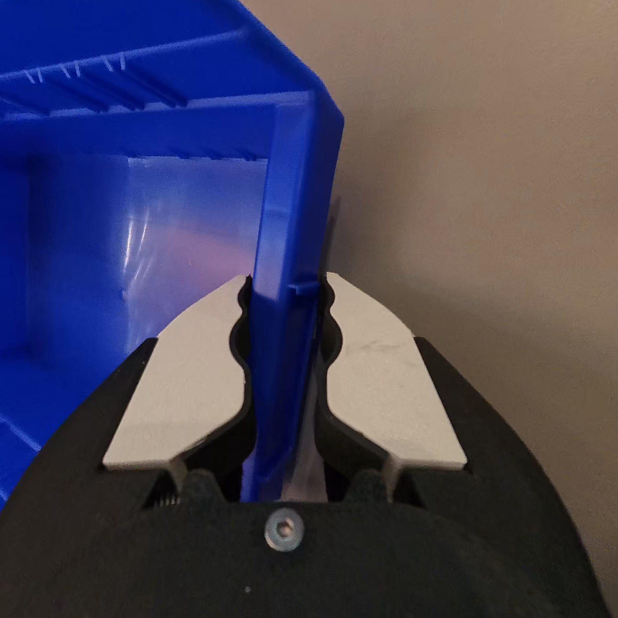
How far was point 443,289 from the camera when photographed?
0.448 feet

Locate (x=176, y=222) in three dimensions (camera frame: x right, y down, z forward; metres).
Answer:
(-0.079, -0.051, 0.183)

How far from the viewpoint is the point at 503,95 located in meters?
0.121

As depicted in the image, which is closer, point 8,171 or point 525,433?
point 525,433

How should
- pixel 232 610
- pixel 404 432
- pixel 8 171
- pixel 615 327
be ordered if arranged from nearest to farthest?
1. pixel 232 610
2. pixel 404 432
3. pixel 615 327
4. pixel 8 171

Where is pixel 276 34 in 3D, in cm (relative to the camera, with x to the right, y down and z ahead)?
(-1.6, -13.2, 15.2)

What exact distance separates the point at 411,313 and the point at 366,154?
2.85 inches

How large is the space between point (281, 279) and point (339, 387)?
4.5 cm

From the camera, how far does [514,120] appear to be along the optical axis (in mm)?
120

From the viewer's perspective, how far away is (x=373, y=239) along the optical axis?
5.73 inches

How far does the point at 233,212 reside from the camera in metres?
0.165

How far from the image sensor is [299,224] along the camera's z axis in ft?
0.344

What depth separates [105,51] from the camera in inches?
3.71

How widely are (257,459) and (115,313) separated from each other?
0.517 feet

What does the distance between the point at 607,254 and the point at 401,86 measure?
97mm

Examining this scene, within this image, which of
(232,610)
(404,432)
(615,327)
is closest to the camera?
(232,610)

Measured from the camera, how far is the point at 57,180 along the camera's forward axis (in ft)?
0.749

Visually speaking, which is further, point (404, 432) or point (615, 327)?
point (615, 327)

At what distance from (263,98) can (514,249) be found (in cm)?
10.4

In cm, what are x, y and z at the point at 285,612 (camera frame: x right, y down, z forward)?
(-0.3, 3.9, 4.2)

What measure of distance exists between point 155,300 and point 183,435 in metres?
0.155

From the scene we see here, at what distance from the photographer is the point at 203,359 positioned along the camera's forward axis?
83mm

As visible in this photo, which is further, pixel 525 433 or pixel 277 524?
pixel 525 433
